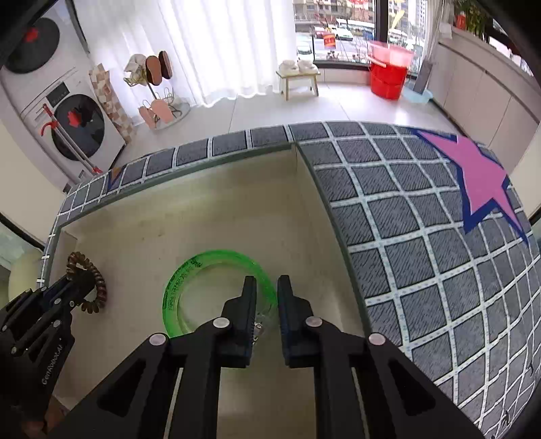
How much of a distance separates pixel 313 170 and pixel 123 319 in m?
0.185

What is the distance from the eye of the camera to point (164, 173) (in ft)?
0.667

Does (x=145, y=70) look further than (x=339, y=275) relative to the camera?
Yes

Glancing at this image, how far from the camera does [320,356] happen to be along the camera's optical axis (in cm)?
6.3

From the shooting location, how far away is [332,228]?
4.41 inches

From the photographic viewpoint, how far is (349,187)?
16.0 cm

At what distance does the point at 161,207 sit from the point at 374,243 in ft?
0.580

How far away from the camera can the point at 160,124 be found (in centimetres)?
132.2

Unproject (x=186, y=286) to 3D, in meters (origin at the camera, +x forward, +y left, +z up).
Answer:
(0.131, 0.053, -0.038)

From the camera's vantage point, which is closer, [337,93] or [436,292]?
[436,292]

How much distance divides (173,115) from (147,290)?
1.608 metres

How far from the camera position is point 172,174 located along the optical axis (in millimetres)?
155

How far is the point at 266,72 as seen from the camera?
121.0cm

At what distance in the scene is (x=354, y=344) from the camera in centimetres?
6.8

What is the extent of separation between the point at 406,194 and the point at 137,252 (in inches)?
9.49

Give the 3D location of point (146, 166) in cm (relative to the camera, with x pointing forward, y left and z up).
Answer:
(21.4, 14.3, 7.7)

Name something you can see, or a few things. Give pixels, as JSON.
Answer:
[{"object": "green bangle", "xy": [189, 280]}]

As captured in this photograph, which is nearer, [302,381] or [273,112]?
[302,381]
